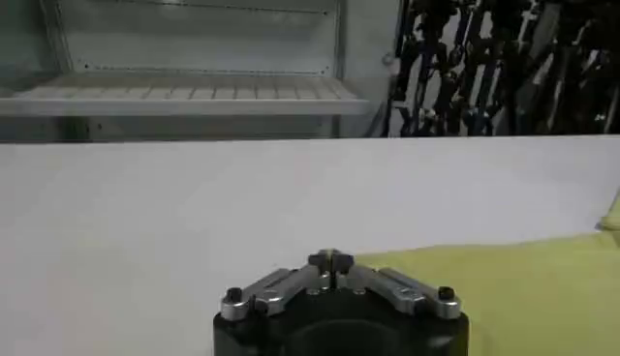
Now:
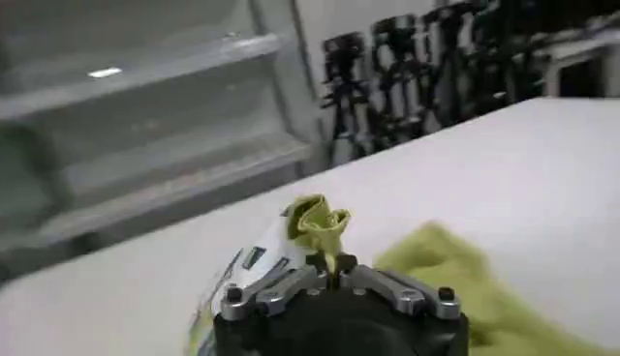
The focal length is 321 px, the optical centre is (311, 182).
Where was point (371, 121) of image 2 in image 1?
[441, 98]
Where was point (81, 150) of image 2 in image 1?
[93, 18]
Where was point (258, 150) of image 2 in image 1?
[298, 87]
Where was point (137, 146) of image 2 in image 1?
[160, 36]
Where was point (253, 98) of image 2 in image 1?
[310, 25]
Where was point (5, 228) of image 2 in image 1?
out of view
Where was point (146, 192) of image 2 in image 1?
[155, 92]
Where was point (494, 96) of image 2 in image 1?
[595, 118]
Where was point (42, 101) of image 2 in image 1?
out of view
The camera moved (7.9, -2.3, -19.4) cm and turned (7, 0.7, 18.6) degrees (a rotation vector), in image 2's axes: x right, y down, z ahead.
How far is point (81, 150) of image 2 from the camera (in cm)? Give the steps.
In image 1: (93, 18)
Lens distortion: small
With the camera's turn undone = (93, 18) rotated by (-7, -0.7, -18.6) degrees = (62, 137)
Parallax in x = 62 - 81 = -19 px
Pixels from centre = 62 - 311 = -249 px
Depth = (focal length · move right - pixels from centre · move ahead) / parallax = (321 · 7.9 - (-249) · (-19.4)) / (-19) = (2535.9 - 4830.6) / (-19) = -2294.7 / (-19) = 120.8 cm
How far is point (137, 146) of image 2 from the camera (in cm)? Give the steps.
In image 1: (160, 36)
Lens distortion: small
With the camera's turn undone = (160, 36) rotated by (-7, -0.7, -18.6) degrees = (129, 133)
Parallax in y = 133 - 146 = -13 px
Pixels from centre = 133 - 182 = -49 px
Depth = (focal length · move down - pixels from centre · move ahead) / parallax = (321 · (-2.3) - (-49) · (-19.4)) / (-13) = (-738.3 - 950.6) / (-13) = -1688.9 / (-13) = 129.9 cm
